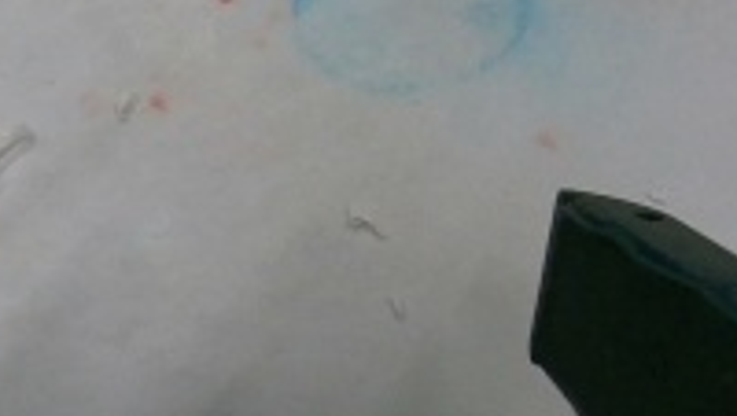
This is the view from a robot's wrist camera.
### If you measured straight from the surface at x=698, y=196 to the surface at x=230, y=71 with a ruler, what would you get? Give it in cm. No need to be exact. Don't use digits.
eight centimetres

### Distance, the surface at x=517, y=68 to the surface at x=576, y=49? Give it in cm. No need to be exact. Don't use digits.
one centimetre

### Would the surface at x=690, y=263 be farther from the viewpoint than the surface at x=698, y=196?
nope

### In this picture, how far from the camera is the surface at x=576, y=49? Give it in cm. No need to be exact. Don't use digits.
sixteen centimetres

